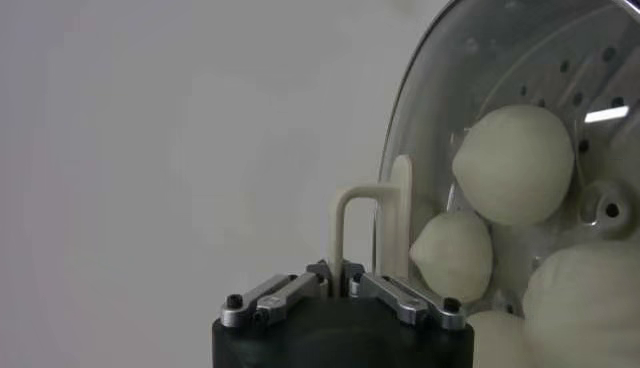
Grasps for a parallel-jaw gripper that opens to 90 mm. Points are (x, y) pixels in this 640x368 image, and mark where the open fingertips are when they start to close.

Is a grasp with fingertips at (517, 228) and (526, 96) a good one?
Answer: Yes

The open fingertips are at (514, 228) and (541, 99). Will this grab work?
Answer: Yes

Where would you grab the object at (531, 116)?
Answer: [[508, 99], [518, 228]]

